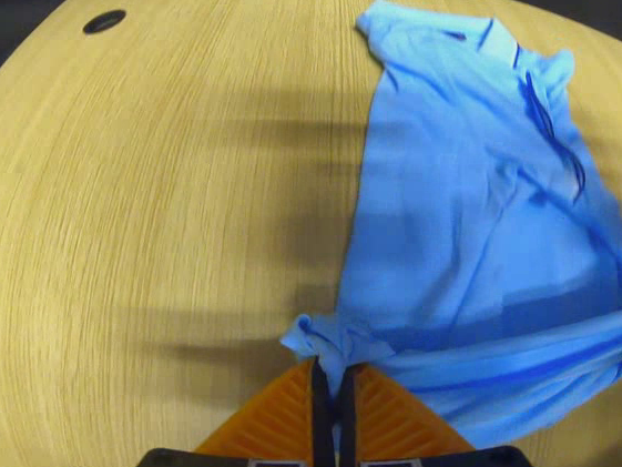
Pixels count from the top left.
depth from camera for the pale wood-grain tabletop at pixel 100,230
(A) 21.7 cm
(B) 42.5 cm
A

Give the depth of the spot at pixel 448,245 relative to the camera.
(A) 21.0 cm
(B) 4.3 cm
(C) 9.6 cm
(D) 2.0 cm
A

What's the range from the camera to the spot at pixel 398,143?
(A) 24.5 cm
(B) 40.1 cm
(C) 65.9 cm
A

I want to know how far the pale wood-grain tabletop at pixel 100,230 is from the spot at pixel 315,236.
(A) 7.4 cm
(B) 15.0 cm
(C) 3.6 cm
B

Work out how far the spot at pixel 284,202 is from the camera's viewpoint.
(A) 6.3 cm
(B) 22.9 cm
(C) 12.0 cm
B

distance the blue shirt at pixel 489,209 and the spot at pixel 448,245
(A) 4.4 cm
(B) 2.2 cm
A

